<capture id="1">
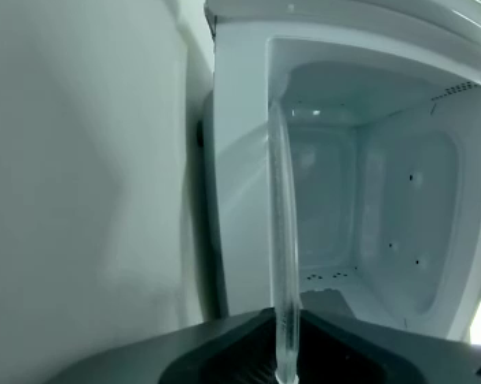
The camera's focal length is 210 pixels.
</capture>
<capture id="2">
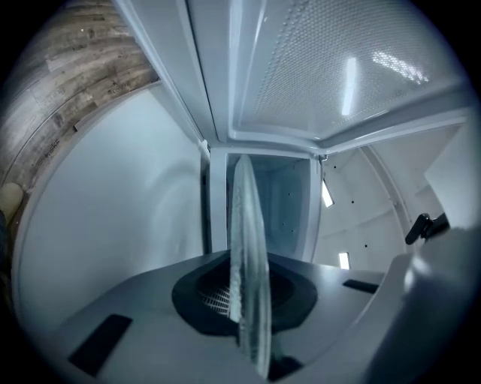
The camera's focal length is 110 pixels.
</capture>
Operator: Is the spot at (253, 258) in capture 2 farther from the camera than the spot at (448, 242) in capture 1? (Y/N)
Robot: N
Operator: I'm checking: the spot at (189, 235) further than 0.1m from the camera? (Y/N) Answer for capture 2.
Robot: Y
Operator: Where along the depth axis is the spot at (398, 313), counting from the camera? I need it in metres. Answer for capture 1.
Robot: ~0.197m
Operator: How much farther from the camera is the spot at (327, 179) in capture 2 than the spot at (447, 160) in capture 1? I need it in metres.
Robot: 2.702m
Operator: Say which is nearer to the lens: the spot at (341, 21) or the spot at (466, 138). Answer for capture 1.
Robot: The spot at (341, 21)
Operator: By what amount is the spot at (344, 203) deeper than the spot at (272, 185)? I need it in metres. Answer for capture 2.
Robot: ~1.840m
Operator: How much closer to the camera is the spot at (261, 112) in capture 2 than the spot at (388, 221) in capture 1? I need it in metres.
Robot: 0.168m
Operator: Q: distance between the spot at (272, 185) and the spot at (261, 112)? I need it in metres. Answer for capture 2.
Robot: ~0.363m
